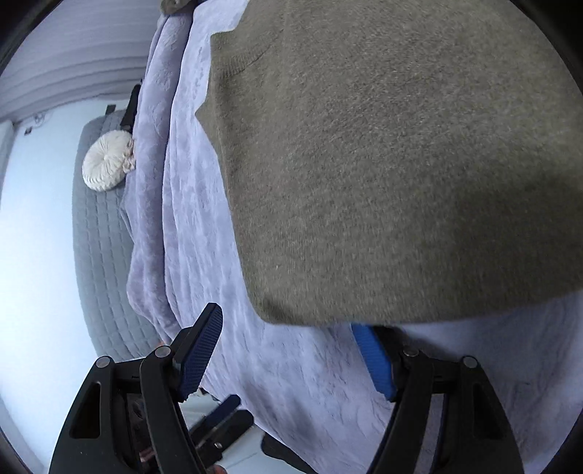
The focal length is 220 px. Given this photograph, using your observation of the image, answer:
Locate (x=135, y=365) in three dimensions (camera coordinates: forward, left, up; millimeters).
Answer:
(67, 62, -48)

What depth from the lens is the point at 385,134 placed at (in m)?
0.077

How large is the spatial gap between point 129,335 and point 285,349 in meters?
1.243

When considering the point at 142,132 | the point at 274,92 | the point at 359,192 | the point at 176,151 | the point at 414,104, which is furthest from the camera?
the point at 142,132

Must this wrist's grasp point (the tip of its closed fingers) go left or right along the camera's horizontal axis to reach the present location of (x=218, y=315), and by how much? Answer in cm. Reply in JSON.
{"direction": "left", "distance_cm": 3.7}

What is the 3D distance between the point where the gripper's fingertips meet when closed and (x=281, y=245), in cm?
3.8

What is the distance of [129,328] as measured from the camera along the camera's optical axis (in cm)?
96.4

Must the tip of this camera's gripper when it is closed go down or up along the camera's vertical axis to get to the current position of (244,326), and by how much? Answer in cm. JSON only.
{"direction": "down", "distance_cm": 5.0}

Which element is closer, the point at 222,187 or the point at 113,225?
the point at 222,187

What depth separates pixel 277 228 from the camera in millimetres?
135

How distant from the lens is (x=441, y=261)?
6.9 cm

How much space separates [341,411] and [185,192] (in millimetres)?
340

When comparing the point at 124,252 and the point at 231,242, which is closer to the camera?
the point at 231,242

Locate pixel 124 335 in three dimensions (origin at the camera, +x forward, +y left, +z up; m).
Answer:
(0.943, 0.904, -0.491)

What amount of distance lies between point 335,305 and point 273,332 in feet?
0.321

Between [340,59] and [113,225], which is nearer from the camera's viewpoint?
[340,59]

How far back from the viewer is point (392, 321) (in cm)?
8.5

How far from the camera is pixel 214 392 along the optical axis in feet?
1.528

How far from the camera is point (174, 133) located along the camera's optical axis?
342 millimetres

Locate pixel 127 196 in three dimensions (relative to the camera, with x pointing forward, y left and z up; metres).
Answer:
(0.927, 0.822, 0.269)

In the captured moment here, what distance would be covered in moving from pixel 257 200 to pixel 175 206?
0.299 meters

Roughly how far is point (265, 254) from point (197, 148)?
0.205 meters

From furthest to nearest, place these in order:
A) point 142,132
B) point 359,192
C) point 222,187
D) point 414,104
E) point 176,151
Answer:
point 142,132
point 176,151
point 222,187
point 359,192
point 414,104

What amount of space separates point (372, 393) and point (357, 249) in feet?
0.294

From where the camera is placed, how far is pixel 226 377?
36.3cm

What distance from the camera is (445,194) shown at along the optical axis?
0.064 m

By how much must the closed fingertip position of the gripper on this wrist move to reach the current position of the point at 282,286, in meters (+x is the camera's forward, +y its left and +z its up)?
(0.007, 0.003, 0.013)
